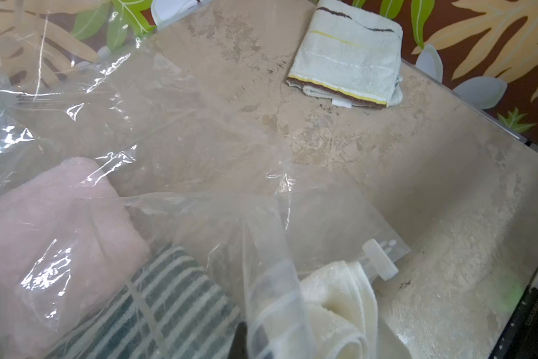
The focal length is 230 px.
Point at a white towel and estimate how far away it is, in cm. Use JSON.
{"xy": [346, 65], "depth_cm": 40.6}
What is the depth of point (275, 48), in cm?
45.6
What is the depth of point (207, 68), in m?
0.43
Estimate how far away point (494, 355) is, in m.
0.27
